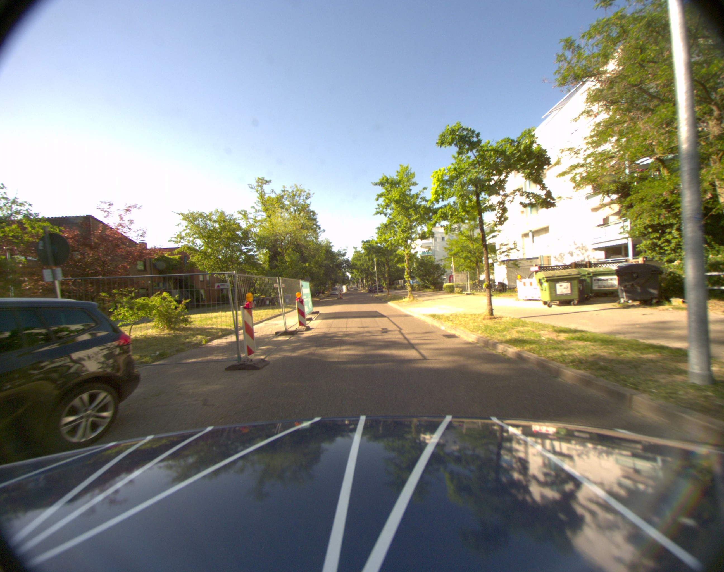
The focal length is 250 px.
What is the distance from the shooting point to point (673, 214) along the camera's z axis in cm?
974

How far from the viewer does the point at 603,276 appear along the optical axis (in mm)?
11649

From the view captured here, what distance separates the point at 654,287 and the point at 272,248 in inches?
1146

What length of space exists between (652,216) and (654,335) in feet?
20.4

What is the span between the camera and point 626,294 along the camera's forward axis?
8806mm

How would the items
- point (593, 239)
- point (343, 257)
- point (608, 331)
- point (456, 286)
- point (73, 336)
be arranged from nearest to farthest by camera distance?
point (73, 336)
point (608, 331)
point (593, 239)
point (456, 286)
point (343, 257)

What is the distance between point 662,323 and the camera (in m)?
6.55

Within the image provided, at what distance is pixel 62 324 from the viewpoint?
2801 mm

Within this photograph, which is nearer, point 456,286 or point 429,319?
point 429,319

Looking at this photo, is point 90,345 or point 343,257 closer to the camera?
point 90,345

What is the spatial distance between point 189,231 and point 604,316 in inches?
1068

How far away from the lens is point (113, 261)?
7502 millimetres

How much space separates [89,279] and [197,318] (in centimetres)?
1072

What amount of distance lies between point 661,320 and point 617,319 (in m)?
0.85

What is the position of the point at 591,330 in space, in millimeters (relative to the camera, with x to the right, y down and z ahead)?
(5934, 1079, 6625)

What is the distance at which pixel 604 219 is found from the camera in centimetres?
1952

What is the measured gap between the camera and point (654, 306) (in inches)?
328

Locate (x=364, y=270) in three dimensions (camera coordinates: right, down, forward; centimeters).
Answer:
(22, -475, 6634)

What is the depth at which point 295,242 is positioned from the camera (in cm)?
2929

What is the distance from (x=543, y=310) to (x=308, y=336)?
30.7ft

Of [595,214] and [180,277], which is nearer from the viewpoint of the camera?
[595,214]

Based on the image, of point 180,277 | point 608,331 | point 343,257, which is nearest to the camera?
point 608,331

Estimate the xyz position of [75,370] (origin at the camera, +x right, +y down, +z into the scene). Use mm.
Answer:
(-3044, 859, 2688)
